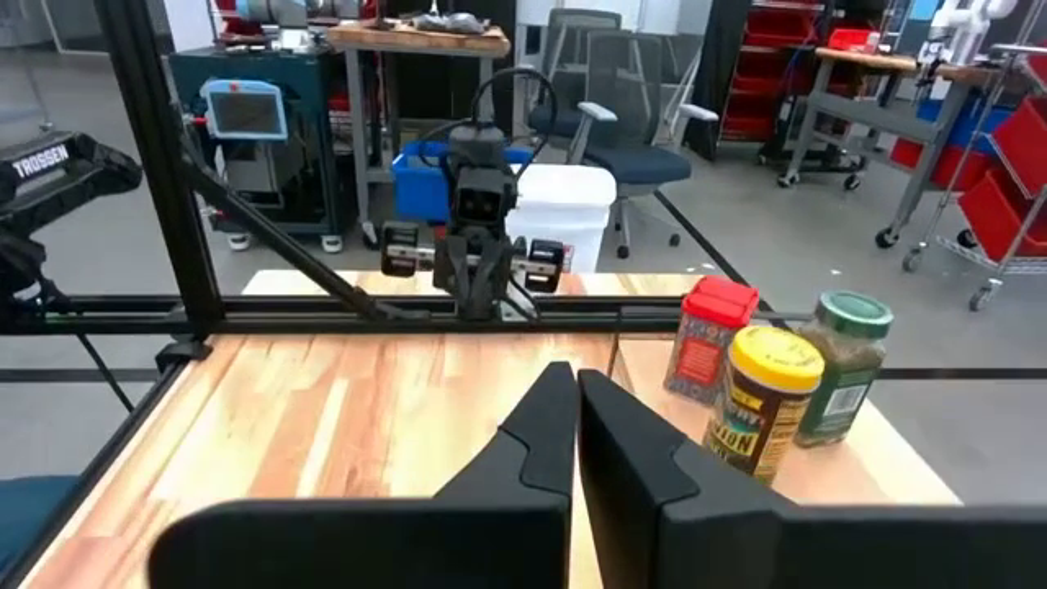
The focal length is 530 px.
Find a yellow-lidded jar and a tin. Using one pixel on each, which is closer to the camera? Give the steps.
Yellow-lidded jar: pixel (766, 398), depth ≈ 28.6 cm
Tin: pixel (710, 334), depth ≈ 38.6 cm
Comparison: 28.6 < 38.6
Closer to the camera: yellow-lidded jar
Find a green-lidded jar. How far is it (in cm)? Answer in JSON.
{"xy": [843, 364], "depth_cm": 34.4}
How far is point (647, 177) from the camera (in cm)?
268.7
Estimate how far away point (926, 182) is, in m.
2.98
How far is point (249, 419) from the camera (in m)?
0.57
